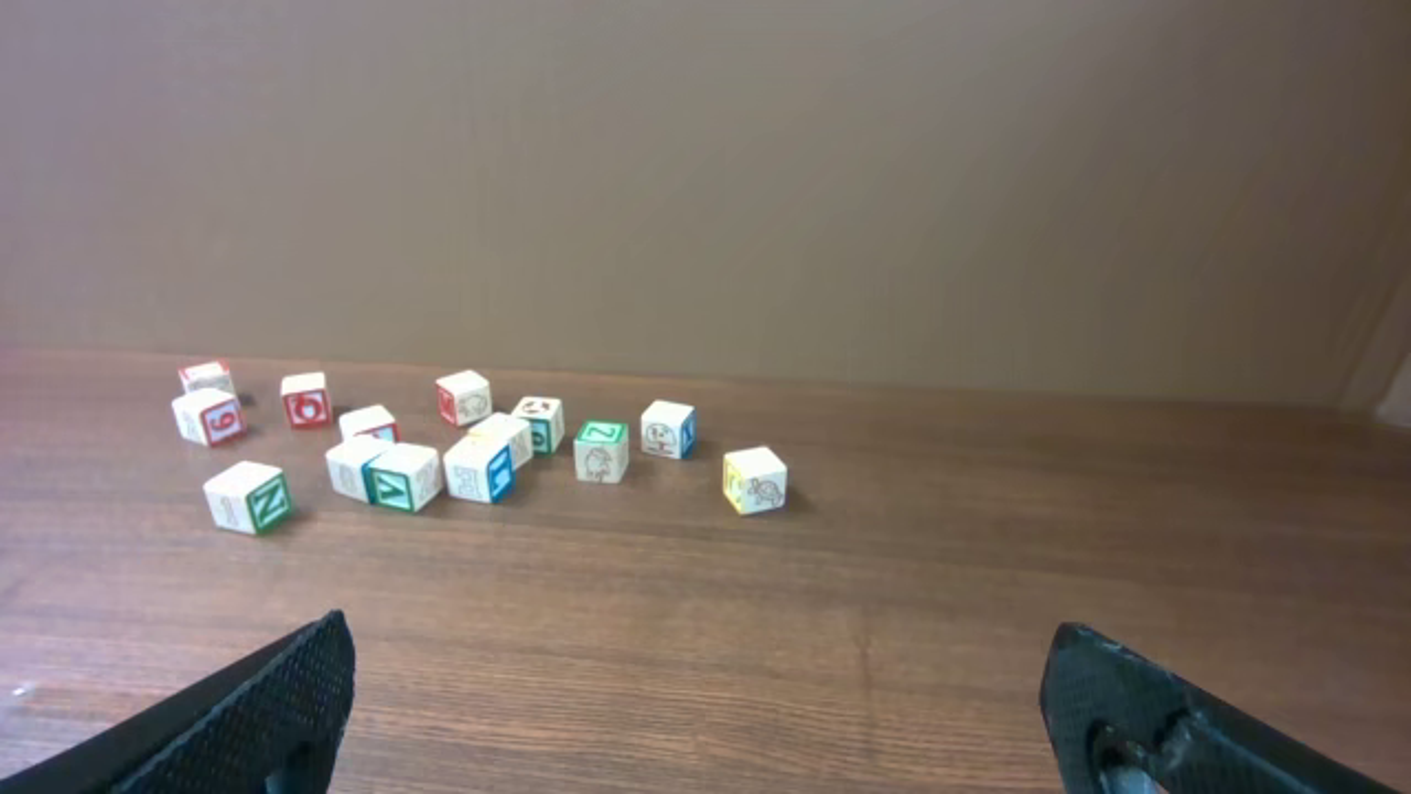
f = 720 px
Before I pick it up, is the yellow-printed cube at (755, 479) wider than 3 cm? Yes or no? Yes
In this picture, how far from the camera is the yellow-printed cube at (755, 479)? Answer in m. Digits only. 0.441
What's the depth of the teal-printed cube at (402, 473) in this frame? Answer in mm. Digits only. 433
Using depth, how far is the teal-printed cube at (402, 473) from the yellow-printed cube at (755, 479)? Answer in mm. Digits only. 215
